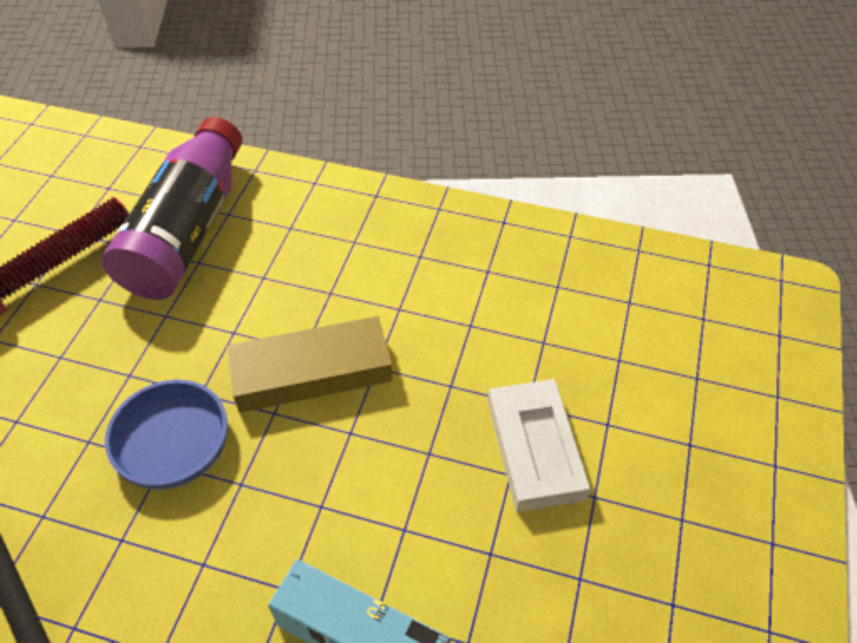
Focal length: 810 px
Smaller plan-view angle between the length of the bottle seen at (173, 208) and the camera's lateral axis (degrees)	77°
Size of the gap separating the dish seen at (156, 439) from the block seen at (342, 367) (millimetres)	6 mm
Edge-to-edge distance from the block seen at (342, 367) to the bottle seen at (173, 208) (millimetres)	56 mm
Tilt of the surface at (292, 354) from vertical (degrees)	90°
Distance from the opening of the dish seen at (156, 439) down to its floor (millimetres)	10 mm
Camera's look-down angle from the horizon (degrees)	53°
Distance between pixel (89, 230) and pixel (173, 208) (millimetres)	62 mm
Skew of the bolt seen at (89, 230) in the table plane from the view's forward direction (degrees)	43°
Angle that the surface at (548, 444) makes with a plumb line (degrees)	90°
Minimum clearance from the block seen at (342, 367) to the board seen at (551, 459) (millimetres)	55 mm
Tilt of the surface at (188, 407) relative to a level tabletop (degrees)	1°
